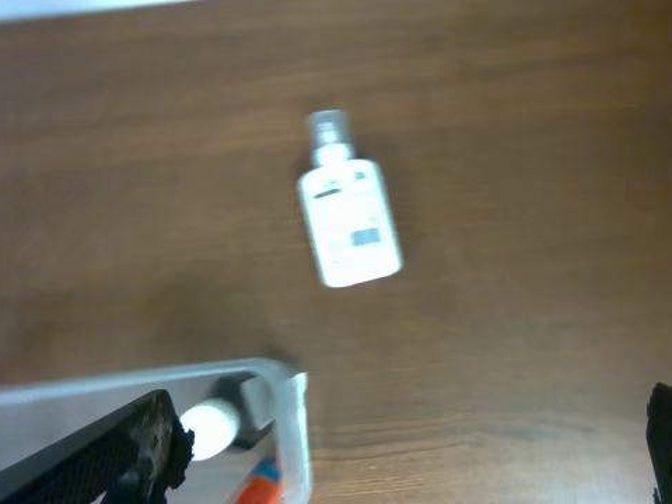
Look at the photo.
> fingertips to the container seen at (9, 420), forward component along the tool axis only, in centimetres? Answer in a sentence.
Along where the gripper points, the separation between its tips and the container seen at (9, 420) is 20.4 centimetres.
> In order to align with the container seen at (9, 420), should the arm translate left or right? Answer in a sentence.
Measured against the claw, the container seen at (9, 420) lies left.
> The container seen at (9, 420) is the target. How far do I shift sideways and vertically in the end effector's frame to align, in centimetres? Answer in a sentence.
In the gripper's frame, pointing the fingers straight at the container seen at (9, 420) calls for a shift of 31.8 centimetres to the left and 21.0 centimetres down.
